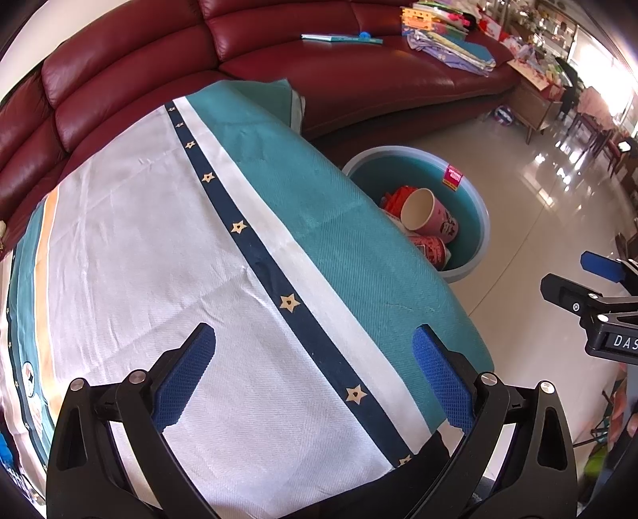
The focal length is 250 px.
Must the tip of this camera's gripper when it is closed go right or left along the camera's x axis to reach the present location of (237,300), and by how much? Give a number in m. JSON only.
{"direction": "left", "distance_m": 0.062}

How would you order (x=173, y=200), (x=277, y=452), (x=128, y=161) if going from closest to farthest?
(x=277, y=452) < (x=173, y=200) < (x=128, y=161)

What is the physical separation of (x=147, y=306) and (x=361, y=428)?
21.8cm

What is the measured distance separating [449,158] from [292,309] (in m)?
1.13

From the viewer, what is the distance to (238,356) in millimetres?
177

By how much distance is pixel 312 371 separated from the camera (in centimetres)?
17.2

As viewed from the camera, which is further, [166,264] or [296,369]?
[166,264]

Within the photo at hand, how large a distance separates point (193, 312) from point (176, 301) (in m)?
0.02

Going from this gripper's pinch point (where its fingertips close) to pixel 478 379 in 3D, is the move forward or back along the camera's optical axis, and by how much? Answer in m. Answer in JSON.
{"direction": "back", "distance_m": 0.067}

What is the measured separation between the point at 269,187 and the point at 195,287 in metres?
0.13

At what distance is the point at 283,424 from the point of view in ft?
0.51

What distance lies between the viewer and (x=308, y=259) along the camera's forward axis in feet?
0.70

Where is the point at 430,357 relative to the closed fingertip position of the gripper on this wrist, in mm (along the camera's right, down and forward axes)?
(51, 7, -41)

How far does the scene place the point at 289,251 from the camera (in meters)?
0.21

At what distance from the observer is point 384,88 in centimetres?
54.8

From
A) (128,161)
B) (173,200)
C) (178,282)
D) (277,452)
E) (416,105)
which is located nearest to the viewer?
(277,452)

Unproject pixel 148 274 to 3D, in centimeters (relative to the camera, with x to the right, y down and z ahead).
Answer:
(-16.7, 1.6, 21.0)

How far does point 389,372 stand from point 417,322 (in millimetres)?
48

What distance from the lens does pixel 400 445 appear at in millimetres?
148

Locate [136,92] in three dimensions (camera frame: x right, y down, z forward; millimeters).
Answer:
(-634, -606, 558)

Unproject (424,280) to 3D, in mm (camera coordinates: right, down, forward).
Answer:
(100, 19, 200)

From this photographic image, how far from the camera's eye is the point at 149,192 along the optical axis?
0.26 meters

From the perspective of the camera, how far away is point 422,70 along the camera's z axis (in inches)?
23.71

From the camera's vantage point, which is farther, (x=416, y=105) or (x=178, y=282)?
(x=416, y=105)

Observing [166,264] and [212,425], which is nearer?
[212,425]

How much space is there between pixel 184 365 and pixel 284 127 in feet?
1.02

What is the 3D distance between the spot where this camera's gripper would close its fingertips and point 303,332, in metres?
0.06
